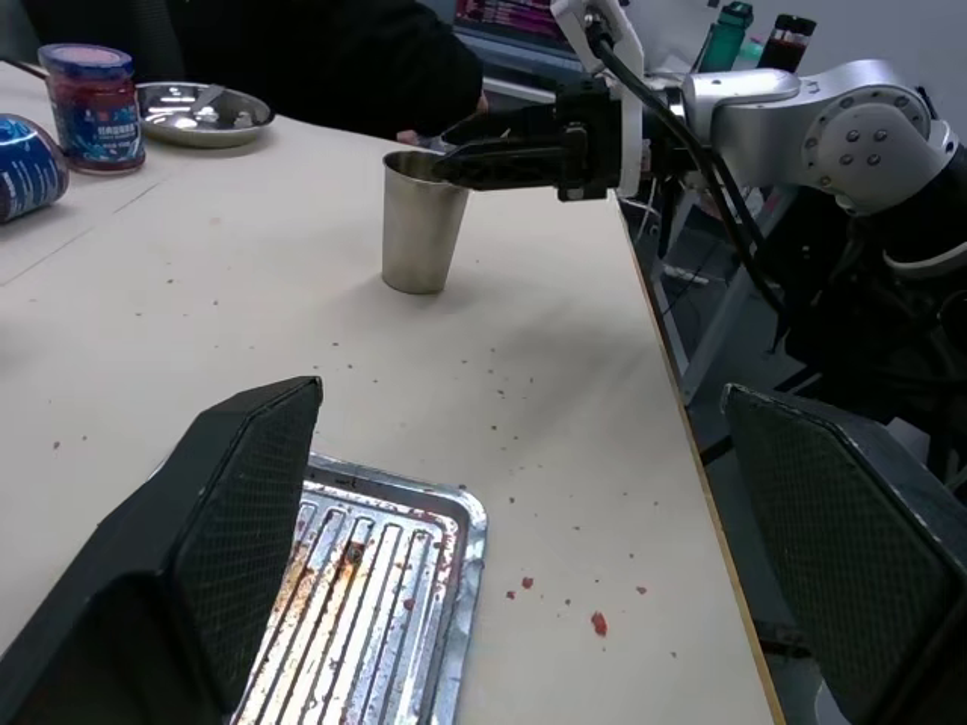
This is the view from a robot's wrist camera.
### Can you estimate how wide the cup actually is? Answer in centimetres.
5.0cm.

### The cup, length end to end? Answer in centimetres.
10.0cm.

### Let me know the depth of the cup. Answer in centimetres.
38.1cm.

